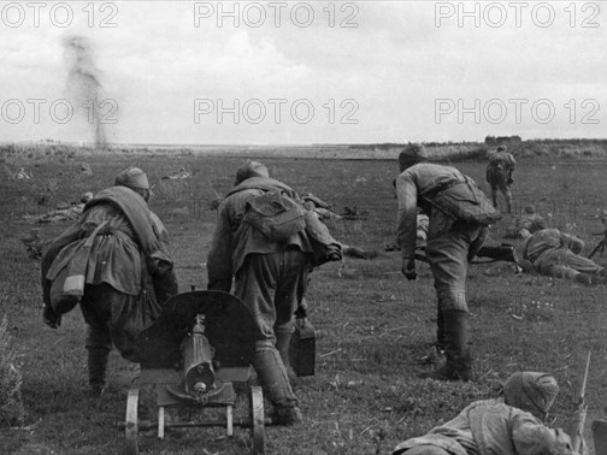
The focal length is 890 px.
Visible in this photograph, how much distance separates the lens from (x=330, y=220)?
859 inches

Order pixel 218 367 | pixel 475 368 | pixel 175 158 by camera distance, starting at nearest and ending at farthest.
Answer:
pixel 218 367 < pixel 475 368 < pixel 175 158

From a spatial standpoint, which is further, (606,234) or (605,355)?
(606,234)

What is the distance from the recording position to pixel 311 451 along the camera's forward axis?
6593 millimetres

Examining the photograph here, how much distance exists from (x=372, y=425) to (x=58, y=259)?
299 cm

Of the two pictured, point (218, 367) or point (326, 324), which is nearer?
point (218, 367)

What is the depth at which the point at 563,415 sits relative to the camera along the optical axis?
24.1ft

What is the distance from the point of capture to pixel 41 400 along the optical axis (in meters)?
7.98

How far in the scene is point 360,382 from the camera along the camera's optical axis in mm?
8604

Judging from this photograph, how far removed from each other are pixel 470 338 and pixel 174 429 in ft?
14.8

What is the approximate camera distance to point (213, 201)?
24.6 meters

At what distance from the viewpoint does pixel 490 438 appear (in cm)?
473

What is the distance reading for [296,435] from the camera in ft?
22.8

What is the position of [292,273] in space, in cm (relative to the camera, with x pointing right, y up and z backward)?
(-10, -40, -770)

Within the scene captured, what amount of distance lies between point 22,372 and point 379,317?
4.85 metres

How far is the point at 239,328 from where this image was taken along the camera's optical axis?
6364 mm

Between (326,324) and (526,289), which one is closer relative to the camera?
(326,324)

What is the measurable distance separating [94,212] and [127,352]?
1.25 meters

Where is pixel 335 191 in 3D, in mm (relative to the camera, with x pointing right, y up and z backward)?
(1086, 1208, -30163)

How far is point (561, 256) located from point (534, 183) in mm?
18579

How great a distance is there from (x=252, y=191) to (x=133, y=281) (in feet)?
4.20

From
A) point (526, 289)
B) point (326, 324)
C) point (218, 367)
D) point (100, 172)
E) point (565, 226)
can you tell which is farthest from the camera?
point (100, 172)

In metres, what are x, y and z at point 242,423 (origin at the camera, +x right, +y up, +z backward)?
(-0.45, -1.45, -6.59)
